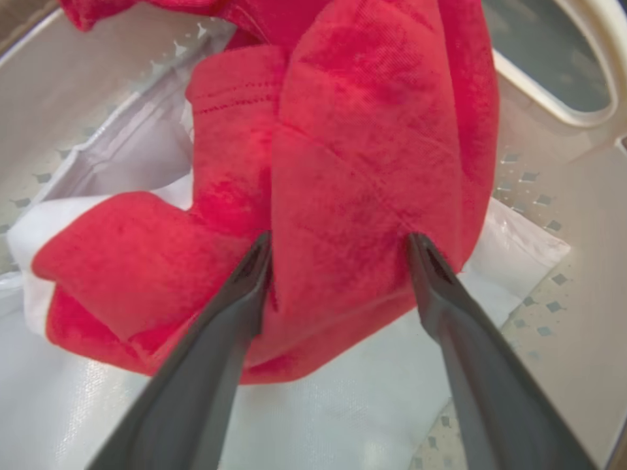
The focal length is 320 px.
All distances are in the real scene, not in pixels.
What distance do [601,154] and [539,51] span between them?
25.4cm

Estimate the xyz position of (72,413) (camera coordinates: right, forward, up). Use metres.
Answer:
(-0.126, 0.162, -0.093)

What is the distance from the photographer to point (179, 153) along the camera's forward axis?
179 mm

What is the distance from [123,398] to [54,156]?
0.126m

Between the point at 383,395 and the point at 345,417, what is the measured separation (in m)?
0.024

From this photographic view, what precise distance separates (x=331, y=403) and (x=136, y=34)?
206mm

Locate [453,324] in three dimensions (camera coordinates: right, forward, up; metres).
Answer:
(0.035, 0.074, -0.022)

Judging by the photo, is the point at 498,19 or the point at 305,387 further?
the point at 498,19

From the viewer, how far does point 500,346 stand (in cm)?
6.5

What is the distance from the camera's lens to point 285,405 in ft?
0.553

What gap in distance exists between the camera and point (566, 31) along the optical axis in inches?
11.30

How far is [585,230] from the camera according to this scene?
117 mm

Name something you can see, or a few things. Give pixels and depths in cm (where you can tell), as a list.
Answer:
- basket [602, 228]: 11.1 cm
- red garment [360, 144]

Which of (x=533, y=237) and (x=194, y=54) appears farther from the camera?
(x=194, y=54)

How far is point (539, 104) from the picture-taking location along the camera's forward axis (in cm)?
11.6

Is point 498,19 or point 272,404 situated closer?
point 272,404

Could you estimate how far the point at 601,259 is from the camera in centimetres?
11.0

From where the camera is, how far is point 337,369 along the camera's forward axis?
0.170m
